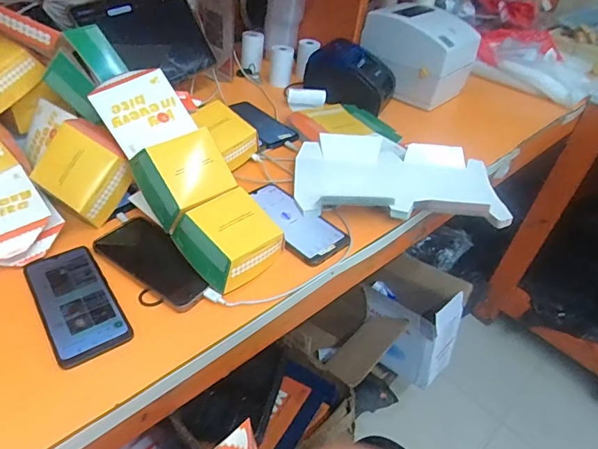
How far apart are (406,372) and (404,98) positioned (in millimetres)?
700

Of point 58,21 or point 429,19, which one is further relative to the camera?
point 429,19

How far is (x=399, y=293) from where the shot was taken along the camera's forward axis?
1.208m

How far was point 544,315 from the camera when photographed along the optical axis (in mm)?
1439

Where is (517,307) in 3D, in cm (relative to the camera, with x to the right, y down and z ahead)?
(71.0, 27.0, 143.0)

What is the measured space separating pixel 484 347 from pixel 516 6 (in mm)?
1088

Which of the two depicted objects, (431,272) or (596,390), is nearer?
(431,272)

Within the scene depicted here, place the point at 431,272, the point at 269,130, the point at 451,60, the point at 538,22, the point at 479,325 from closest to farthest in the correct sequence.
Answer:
the point at 269,130 < the point at 451,60 < the point at 431,272 < the point at 538,22 < the point at 479,325

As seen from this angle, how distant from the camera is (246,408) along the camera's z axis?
90.5 cm

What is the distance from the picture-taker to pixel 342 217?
65.5cm

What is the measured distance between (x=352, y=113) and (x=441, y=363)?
0.662 metres

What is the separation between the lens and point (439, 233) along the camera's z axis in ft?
4.657

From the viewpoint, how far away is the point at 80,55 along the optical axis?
61.2 cm

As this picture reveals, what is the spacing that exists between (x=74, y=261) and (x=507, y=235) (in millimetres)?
1198

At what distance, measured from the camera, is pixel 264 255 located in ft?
1.788

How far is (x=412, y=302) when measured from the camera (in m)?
1.195

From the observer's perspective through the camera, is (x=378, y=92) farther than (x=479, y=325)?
No

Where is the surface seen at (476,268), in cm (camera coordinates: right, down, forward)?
(58.3, 14.3, 144.5)

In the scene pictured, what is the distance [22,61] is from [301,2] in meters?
0.622

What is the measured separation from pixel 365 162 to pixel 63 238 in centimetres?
47.1

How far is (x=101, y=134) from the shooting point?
1.947 ft

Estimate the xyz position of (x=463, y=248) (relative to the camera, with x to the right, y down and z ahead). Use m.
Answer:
(0.529, 0.077, 1.413)

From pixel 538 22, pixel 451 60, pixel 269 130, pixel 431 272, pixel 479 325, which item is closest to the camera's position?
pixel 269 130
